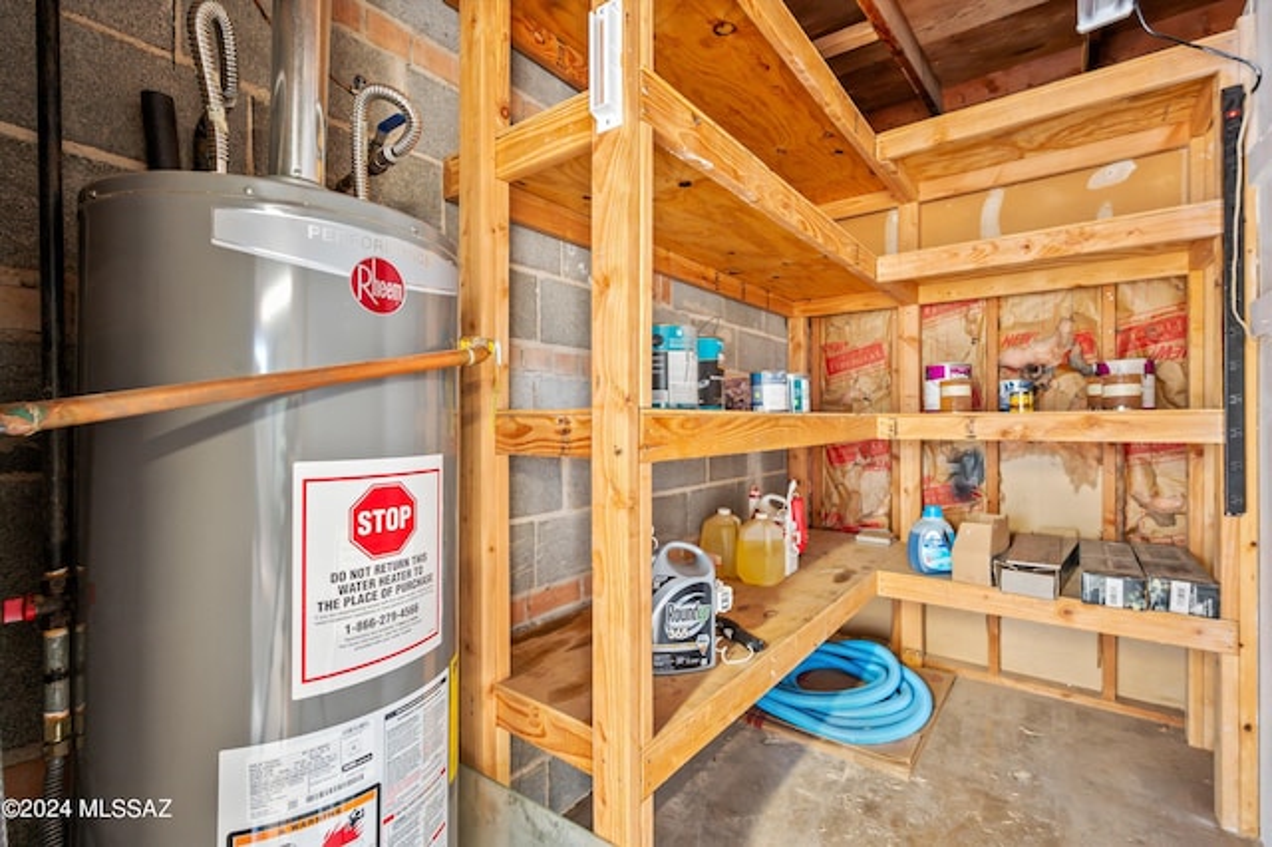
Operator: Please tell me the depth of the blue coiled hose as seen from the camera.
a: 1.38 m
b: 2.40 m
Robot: b
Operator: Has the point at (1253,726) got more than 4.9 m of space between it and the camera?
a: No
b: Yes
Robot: a
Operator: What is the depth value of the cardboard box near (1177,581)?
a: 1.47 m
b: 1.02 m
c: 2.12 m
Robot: c
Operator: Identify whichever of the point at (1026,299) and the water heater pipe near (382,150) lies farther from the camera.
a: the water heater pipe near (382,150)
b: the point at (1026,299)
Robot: b
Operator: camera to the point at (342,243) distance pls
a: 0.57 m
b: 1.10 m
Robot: b
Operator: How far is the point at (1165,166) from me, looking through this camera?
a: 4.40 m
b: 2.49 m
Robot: b
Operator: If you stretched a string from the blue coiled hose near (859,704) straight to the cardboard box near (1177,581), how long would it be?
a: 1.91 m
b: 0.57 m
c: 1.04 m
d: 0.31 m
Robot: c
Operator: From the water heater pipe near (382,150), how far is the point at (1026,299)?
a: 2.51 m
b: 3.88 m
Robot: a
